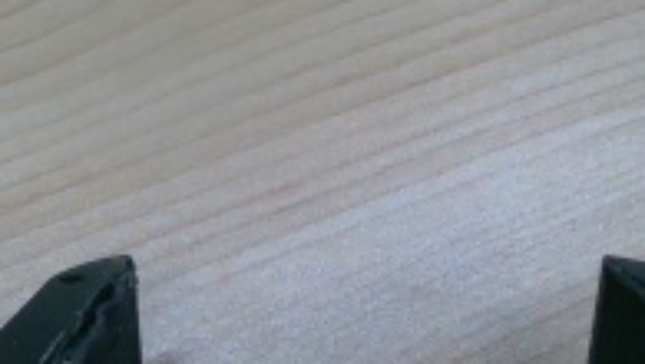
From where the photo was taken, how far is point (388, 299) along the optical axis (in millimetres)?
112

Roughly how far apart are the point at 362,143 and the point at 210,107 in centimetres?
2.9

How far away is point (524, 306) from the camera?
11.3 cm

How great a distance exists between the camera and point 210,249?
0.12 metres

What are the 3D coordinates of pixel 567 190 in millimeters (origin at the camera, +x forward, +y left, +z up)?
(126, -42, -2)

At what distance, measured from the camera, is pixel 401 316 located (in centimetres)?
11.1

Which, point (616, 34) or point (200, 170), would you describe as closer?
point (200, 170)

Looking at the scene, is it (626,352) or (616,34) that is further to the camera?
(616,34)

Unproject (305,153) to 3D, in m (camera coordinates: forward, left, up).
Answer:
(0.129, 0.003, 0.005)

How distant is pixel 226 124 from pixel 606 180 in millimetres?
68

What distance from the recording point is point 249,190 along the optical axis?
0.12m

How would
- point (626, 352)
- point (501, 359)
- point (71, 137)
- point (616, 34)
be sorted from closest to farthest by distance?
point (626, 352) < point (501, 359) < point (71, 137) < point (616, 34)

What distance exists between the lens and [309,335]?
108mm

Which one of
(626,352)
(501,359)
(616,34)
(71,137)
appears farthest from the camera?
(616,34)

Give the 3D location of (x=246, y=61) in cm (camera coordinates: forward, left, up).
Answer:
(14.2, 1.5, 2.3)

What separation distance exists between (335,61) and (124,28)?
0.141 ft

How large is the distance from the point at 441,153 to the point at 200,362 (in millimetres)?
57

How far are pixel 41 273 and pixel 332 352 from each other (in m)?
0.05

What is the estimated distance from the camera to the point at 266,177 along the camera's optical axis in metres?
0.13

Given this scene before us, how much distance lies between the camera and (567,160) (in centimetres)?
13.0

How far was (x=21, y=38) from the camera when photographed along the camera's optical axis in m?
0.14

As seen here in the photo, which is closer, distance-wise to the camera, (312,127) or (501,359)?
(501,359)

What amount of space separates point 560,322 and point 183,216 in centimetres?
6.3
